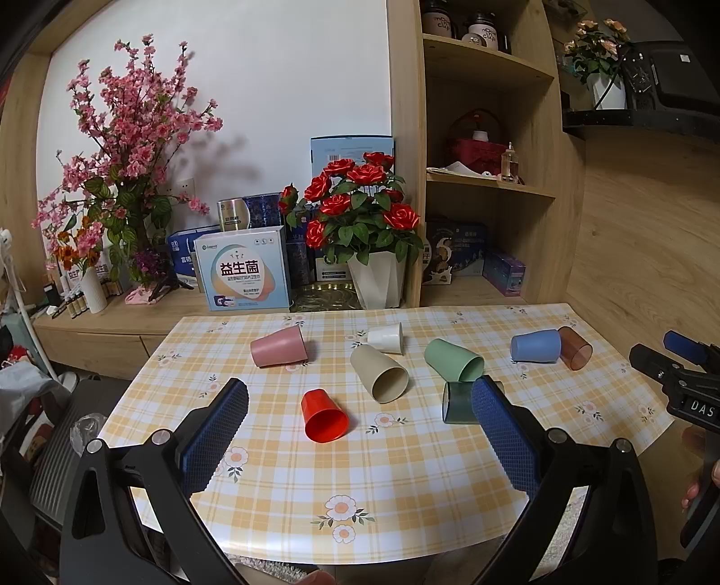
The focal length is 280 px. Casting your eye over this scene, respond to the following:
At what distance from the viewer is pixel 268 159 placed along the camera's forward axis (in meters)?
0.874

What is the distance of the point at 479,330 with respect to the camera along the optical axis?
63.7 centimetres

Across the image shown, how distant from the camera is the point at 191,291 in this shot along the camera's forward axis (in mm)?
944

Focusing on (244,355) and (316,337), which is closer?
(244,355)

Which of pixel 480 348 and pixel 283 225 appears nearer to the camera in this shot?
pixel 480 348

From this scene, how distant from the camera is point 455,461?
1.082 ft

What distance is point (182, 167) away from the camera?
851mm

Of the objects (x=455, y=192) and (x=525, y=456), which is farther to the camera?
(x=455, y=192)

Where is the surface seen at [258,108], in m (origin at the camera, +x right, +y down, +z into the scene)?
(-0.362, -0.690, 0.782)

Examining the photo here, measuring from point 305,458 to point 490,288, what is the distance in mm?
831

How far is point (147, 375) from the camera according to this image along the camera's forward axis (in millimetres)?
472

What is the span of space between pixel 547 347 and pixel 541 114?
68.2 cm

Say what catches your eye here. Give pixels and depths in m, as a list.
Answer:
- checked table [405, 486]: 0.302 m

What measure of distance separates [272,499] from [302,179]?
944 millimetres

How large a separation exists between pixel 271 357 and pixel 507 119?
1.061 m

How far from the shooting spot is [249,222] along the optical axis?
801 millimetres

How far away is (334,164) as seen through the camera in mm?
603

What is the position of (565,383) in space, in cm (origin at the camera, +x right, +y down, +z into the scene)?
(43.0, 17.4, 43.7)
